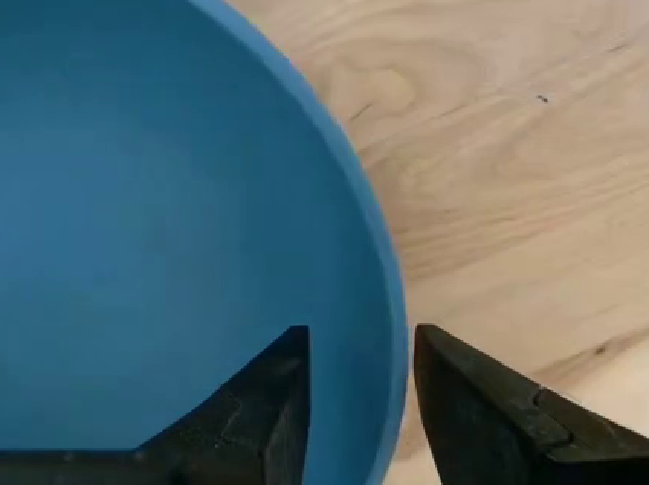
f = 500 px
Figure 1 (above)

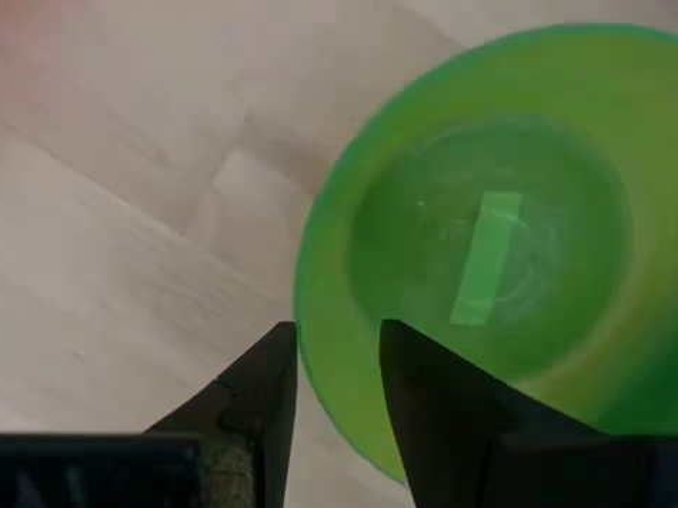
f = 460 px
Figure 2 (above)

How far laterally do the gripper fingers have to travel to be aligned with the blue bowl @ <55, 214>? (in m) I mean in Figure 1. 0.086 to the left
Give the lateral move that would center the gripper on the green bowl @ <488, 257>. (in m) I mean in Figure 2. 0.050 to the right
